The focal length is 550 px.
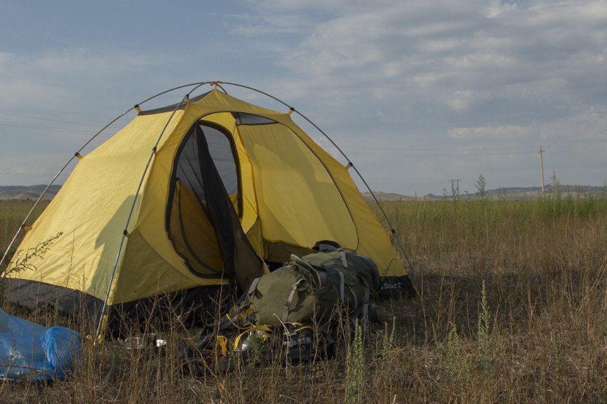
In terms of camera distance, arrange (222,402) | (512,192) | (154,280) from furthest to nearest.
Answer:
(512,192)
(154,280)
(222,402)

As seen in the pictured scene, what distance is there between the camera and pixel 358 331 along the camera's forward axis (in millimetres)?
2917

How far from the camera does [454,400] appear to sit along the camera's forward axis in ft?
9.36

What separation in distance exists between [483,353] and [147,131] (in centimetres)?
389

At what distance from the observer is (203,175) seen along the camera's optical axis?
17.6 feet

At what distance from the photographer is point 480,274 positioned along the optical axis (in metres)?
6.84

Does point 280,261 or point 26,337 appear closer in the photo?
point 26,337

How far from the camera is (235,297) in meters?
5.23

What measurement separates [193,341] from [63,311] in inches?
56.7

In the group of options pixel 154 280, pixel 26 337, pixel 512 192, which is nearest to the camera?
pixel 26 337

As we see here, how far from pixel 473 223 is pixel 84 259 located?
687 cm

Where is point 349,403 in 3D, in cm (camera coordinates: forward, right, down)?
(258, 22, 94)

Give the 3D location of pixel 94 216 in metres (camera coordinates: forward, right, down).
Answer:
(5.17, -1.91, 0.13)

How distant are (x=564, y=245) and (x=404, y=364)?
5.50 metres

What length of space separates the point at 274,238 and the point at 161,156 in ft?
5.79

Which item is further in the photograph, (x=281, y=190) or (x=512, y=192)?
(x=512, y=192)

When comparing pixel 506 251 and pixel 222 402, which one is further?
pixel 506 251

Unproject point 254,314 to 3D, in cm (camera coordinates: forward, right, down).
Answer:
(445, -39, 90)

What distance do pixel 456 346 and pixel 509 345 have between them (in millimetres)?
924

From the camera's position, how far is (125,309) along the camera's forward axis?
4661mm

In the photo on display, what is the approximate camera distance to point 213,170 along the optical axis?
5.42 m

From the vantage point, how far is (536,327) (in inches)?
167

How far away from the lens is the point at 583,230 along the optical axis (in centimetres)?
869
